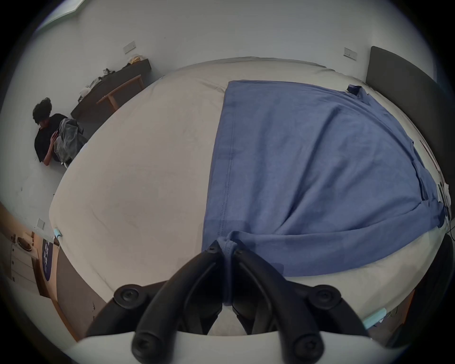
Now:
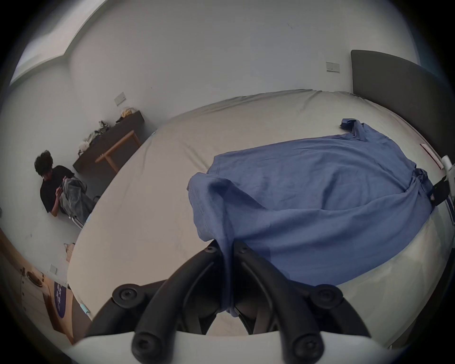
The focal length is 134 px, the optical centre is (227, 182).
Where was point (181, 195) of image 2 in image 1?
[193, 101]
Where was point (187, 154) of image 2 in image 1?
[199, 82]
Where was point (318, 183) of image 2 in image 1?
[325, 107]
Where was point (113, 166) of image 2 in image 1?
[114, 105]
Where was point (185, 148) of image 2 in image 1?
[198, 80]
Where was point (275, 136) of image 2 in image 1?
[286, 78]
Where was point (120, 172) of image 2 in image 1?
[123, 105]
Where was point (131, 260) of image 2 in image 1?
[125, 155]
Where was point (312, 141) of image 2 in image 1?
[320, 88]
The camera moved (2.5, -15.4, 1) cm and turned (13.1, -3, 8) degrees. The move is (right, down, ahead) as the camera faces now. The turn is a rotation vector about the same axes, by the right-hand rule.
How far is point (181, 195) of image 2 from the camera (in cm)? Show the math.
Same point in image 1: (193, 101)
Lens distortion: too large to triangulate
Estimated depth: about 33.0 cm
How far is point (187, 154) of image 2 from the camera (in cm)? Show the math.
Same point in image 1: (199, 82)
Lens distortion: too large to triangulate
Estimated depth: about 47.8 cm
